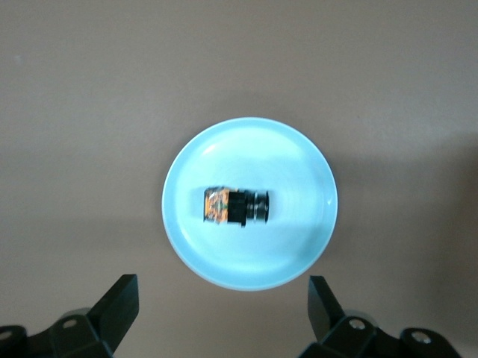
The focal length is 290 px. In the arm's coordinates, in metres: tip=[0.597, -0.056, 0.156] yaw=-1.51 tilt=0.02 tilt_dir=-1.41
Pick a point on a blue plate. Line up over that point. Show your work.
Blue plate: pixel (299, 247)
Where the gripper would land: (230, 225)
Gap right in the picture ≈ 0.077 m
Gap up in the picture ≈ -0.026 m
Picture right, in the arm's axes = (cos(yaw), sin(yaw)) = (cos(-1.51), sin(-1.51)) = (0.061, -0.998)
Picture up, in the arm's axes = (-sin(yaw), cos(yaw)) = (0.998, 0.061)
Move = gap right × picture right + gap up × picture up = 0.077 × (0.061, -0.998) + (-0.026) × (0.998, 0.061) = (-0.021, -0.078) m
Target = tip + move = (0.597, -0.056) + (-0.021, -0.078) = (0.576, -0.134) m
Distance to move = √((-0.021)² + (-0.078)²) = 0.081 m
Lined up to begin with (within 0.02 m)? 0.081 ≥ 0.02, so no
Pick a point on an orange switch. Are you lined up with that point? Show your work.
Orange switch: pixel (237, 206)
Where the gripper would land: (230, 225)
Gap right in the picture ≈ 0.009 m
Gap up in the picture ≈ 0.027 m
Picture right, in the arm's axes = (cos(yaw), sin(yaw)) = (cos(-1.51), sin(-1.51)) = (0.061, -0.998)
Picture up, in the arm's axes = (-sin(yaw), cos(yaw)) = (0.998, 0.061)
Move = gap right × picture right + gap up × picture up = 0.009 × (0.061, -0.998) + 0.027 × (0.998, 0.061) = (0.027, -0.007) m
Target = tip + move = (0.597, -0.056) + (0.027, -0.007) = (0.624, -0.063) m
Distance to move = √(0.027² + (-0.007)²) = 0.028 m
Lined up (within 0.02 m)? 0.028 ≥ 0.02, so no
